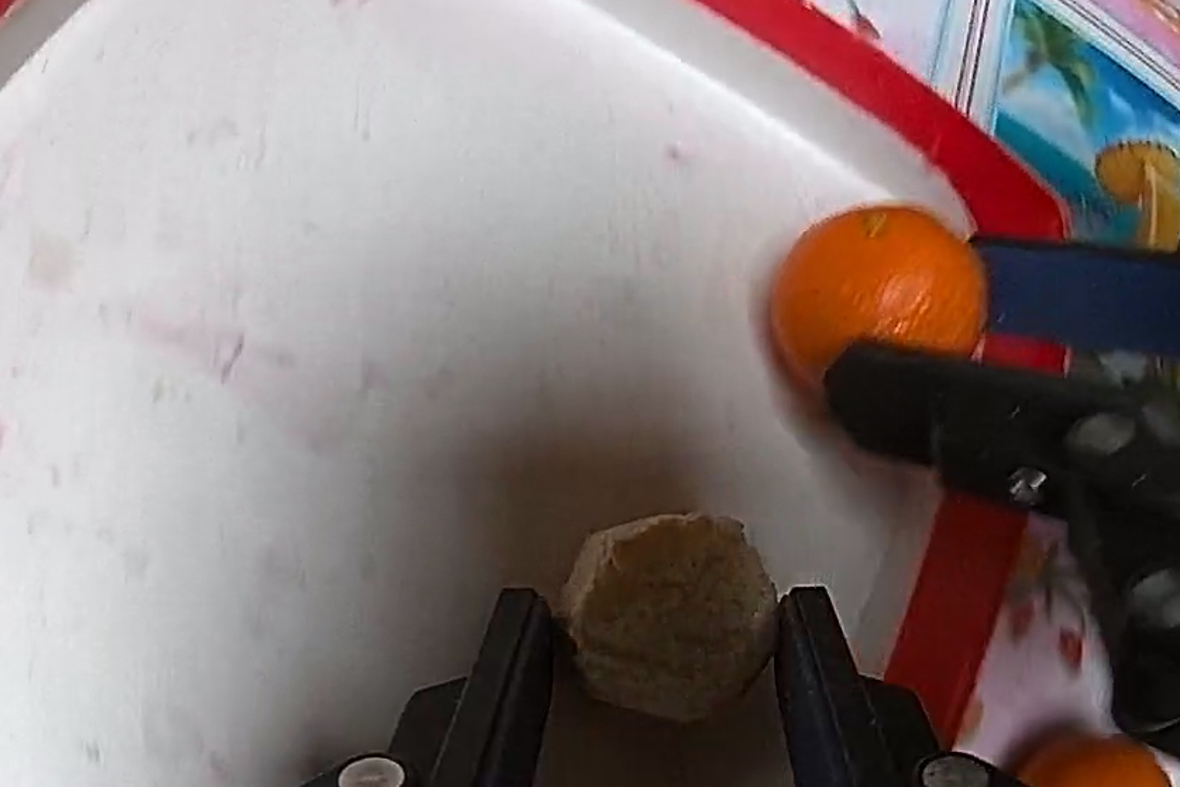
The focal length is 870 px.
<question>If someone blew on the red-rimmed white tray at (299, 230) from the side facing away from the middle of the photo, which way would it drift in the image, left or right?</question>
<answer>right</answer>
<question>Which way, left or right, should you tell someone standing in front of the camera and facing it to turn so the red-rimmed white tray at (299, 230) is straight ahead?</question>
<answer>right</answer>
